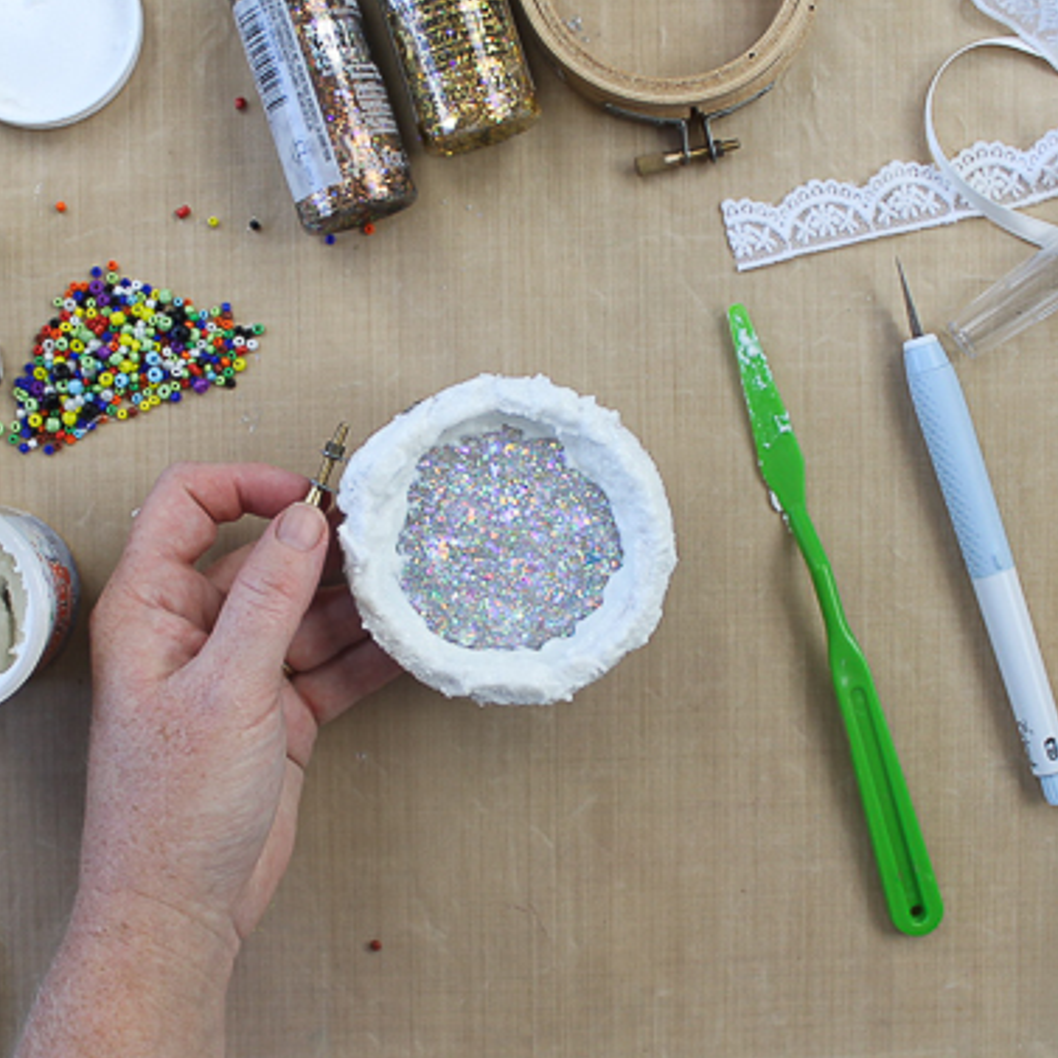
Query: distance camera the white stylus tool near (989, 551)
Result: 440 millimetres.
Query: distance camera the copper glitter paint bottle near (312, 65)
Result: 419 millimetres.
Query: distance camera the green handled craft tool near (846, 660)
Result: 442 millimetres.
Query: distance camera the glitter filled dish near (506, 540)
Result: 416 millimetres.
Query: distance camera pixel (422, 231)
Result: 459 millimetres.
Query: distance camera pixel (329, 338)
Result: 458 millimetres.
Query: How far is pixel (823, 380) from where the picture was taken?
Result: 456 millimetres.
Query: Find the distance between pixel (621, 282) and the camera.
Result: 458 millimetres.
